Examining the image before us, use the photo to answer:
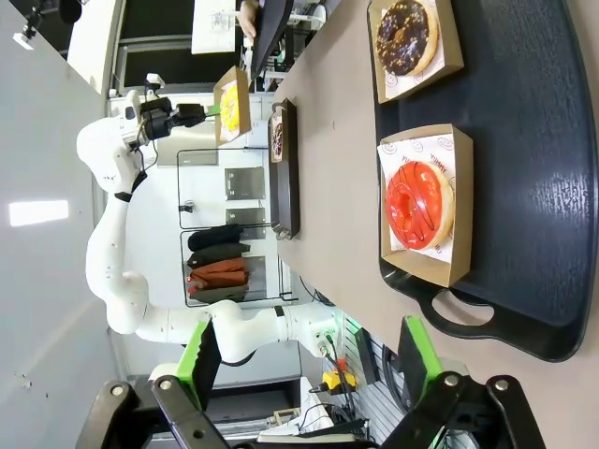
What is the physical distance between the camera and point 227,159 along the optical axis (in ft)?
12.948

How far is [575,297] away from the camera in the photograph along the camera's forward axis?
18.5cm

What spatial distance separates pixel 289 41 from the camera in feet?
9.054

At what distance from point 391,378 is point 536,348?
0.585 metres

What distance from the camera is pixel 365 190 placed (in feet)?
1.710

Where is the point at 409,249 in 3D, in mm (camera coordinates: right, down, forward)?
(124, 19, 375)

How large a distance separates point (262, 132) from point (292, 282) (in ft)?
6.232

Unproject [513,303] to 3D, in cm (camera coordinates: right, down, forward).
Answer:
(18.1, 6.1, 24.7)

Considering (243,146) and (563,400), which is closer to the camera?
(563,400)

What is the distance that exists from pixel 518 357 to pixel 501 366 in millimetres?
25

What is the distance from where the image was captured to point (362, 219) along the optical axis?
536mm

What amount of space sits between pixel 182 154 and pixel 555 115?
3.964 metres

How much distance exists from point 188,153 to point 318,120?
3416mm

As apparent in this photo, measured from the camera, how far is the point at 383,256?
40.8 cm

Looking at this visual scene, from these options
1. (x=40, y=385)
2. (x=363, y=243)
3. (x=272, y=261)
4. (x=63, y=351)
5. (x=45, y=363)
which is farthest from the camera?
(x=272, y=261)

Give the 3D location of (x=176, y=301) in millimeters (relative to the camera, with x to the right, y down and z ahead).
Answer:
(-1527, 854, 3945)

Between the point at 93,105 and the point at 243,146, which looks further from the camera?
the point at 243,146

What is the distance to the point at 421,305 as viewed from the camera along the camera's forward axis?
343 mm

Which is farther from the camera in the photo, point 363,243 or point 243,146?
point 243,146

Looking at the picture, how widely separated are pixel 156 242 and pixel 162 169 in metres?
0.862

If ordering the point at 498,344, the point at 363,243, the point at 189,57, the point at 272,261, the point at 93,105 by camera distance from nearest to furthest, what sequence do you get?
the point at 498,344 → the point at 363,243 → the point at 93,105 → the point at 189,57 → the point at 272,261

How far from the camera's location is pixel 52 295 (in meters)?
2.145

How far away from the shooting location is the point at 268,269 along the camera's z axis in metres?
4.285
